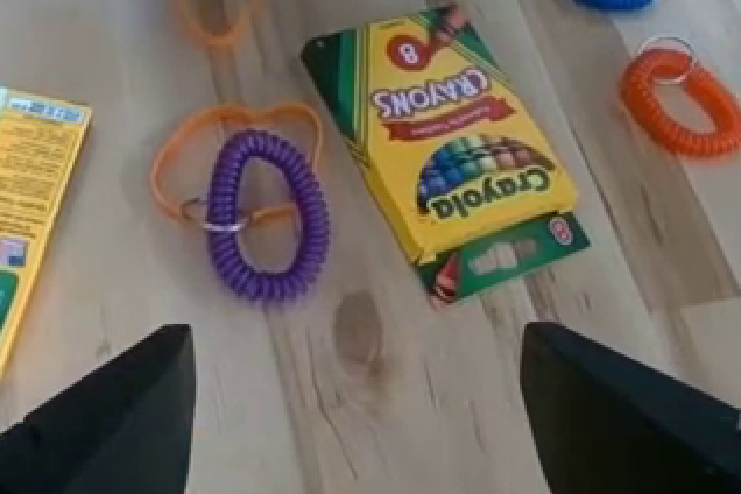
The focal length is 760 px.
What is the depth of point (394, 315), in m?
0.258
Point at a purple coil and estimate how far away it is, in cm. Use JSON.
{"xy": [269, 287], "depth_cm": 24.7}
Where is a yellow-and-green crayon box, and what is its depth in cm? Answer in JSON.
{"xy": [450, 147], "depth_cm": 28.1}
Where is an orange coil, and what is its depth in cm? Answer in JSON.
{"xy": [662, 66], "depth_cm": 32.5}
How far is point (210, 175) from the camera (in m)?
0.269
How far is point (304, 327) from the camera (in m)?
0.251
